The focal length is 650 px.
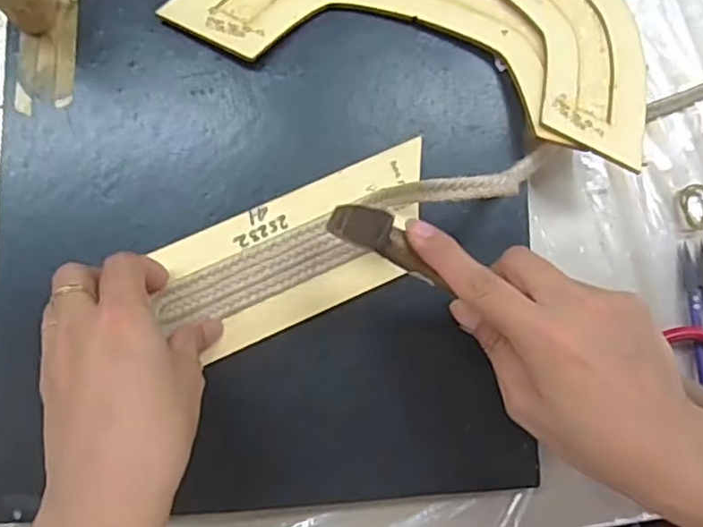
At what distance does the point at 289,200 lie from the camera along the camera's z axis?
372mm

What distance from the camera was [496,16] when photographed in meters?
0.382

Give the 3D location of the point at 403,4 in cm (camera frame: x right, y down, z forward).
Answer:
(3.2, -15.7, 38.1)

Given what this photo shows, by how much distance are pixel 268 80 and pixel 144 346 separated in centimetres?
17.8

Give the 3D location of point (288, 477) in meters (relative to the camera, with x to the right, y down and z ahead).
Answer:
(-0.034, 0.118, 0.364)

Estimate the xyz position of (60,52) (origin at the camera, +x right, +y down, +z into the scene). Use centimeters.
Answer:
(-16.7, -12.2, 37.0)

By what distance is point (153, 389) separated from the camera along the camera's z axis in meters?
0.273

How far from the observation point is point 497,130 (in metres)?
0.389

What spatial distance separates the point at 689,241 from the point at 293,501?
0.293m

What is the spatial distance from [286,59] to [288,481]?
0.242m

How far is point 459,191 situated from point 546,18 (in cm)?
14.5

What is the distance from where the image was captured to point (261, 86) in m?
0.377

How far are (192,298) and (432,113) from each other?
17.7 centimetres

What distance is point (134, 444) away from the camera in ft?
0.868

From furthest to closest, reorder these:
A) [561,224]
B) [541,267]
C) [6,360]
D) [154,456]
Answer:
[561,224]
[6,360]
[541,267]
[154,456]

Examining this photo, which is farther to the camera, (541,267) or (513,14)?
(513,14)

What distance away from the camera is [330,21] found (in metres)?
0.381

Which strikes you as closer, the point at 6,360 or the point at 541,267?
the point at 541,267

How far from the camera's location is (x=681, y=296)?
409mm

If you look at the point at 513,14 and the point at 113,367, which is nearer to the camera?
the point at 113,367

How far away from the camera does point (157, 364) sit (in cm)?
27.9

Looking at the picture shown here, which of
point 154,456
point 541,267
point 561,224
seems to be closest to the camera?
point 154,456

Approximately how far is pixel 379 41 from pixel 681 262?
0.238 metres
